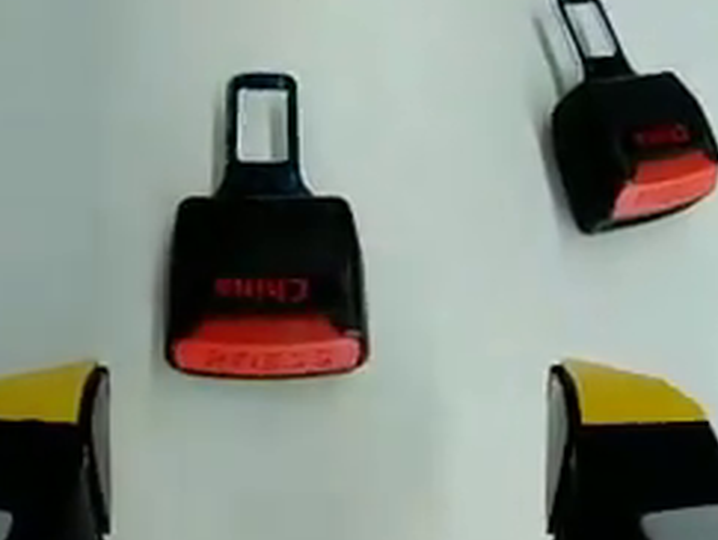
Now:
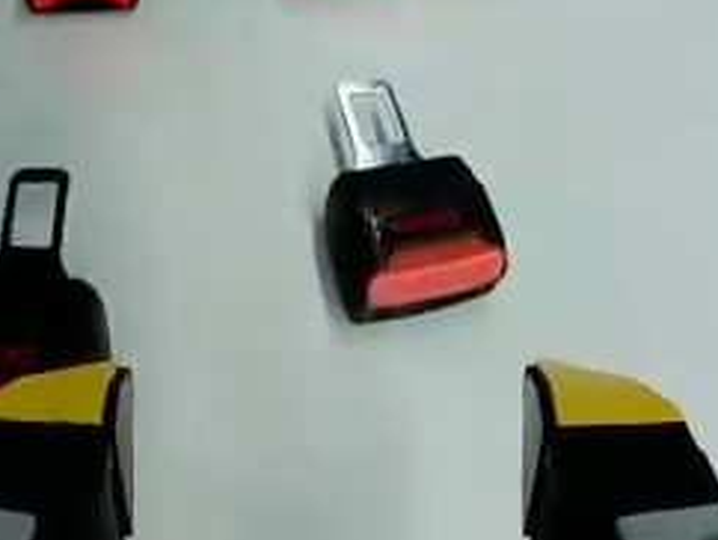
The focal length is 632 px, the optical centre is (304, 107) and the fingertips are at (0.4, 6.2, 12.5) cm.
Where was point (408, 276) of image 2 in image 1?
[651, 188]
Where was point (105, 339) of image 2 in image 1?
[359, 259]
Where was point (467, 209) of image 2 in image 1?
[690, 124]
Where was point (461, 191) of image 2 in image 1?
[681, 106]
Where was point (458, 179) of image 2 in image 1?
[676, 95]
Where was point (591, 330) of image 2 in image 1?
out of view
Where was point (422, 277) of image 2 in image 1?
[661, 189]
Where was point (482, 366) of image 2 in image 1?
[679, 281]
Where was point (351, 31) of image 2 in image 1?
out of view
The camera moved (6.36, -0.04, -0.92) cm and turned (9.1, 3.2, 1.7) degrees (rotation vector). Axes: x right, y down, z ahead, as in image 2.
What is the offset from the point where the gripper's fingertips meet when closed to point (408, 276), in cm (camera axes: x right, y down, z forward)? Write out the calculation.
Match in image 1: (651, 188)
Lens distortion: too large to triangulate
Estimated depth ≈ 17.6 cm
Right of the camera ≈ 3.0 cm
Down from the camera ≈ 4.9 cm
Offset = (right, down, depth) - fingertips = (3.0, 4.9, 17.6) - (0.4, 6.2, 12.5) = (2.6, -1.3, 5.1) cm
Between the fingers? no
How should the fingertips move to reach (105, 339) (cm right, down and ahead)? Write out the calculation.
Match in image 1: (359, 259)
Lens distortion: too large to triangulate
Estimated depth ≈ 16.4 cm
Right of the camera ≈ -5.7 cm
Down from the camera ≈ 6.6 cm
Offset = (right, down, depth) - fingertips = (-5.7, 6.6, 16.4) - (0.4, 6.2, 12.5) = (-6.1, 0.4, 3.9) cm
Between the fingers? no
